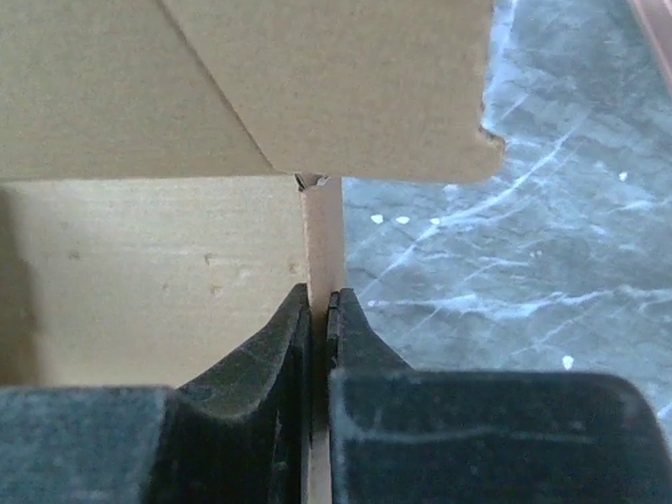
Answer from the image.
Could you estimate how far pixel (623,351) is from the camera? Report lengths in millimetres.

Roughly 195 mm.

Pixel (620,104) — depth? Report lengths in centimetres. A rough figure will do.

Roughly 20 cm.

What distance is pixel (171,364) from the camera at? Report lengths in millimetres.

Roughly 188 mm.

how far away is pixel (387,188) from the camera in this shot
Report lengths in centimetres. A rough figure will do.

Roughly 22 cm.

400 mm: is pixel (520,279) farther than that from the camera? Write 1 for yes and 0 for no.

0

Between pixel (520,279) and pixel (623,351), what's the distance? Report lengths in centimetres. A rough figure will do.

Roughly 5 cm.

